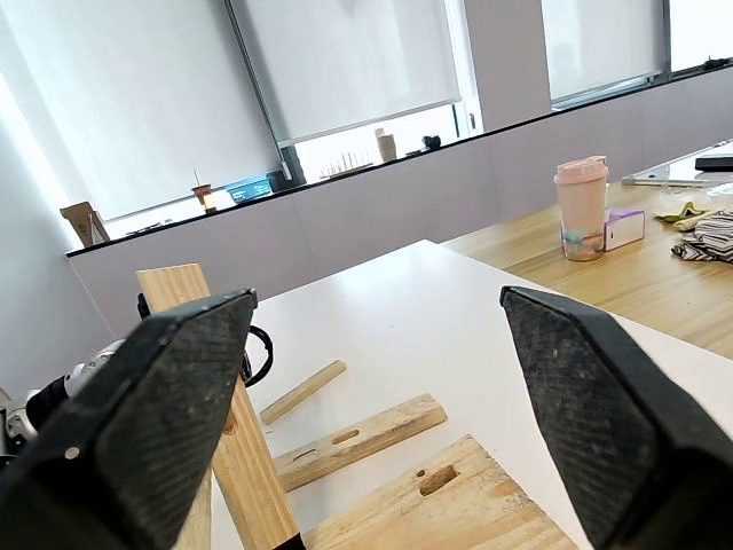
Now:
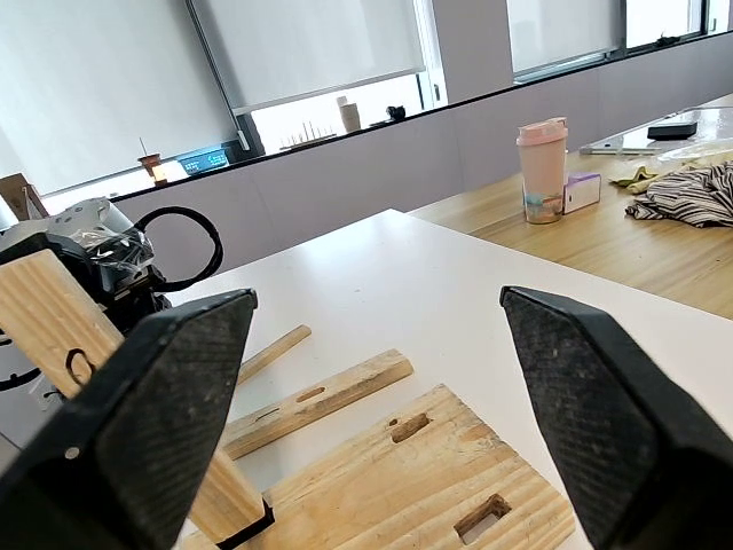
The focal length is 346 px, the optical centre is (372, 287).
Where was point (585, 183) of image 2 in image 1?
[628, 220]
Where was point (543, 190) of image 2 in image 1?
[582, 228]
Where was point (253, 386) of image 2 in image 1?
[290, 422]
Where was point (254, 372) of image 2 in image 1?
[291, 408]
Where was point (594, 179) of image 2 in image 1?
[638, 215]
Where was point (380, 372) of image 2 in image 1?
[414, 419]
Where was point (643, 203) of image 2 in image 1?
[690, 243]
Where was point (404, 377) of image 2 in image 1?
[438, 424]
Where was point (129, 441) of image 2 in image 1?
on the gripper
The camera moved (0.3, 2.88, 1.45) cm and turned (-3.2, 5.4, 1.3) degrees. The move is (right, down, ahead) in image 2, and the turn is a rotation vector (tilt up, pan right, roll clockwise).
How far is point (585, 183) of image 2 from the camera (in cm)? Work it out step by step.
In image 1: (628, 220)
Lens distortion: small
Without the rotation = (628, 220) rotated by (3.2, -5.4, -1.3) degrees = (582, 199)
Disparity in y = 199 - 183 = 16 px
Pixels from centre = 199 - 287 = -88 px
Depth = (focal length * move down - pixels from centre * move ahead) / disparity = (346 * 2.88 - (-88) * 1.45) / 16 = (996.48 - (-127.6)) / 16 = 1124.08 / 16 = 70.3 cm
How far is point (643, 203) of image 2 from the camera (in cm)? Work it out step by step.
In image 1: (690, 243)
Lens distortion: small
Without the rotation = (690, 243) rotated by (3.2, -5.4, -1.3) degrees = (636, 221)
Disparity in y = 221 - 203 = 18 px
Pixels from centre = 221 - 287 = -66 px
Depth = (focal length * move down - pixels from centre * move ahead) / disparity = (346 * 2.88 - (-66) * 1.45) / 18 = (996.48 - (-95.7)) / 18 = 1092.18 / 18 = 60.7 cm
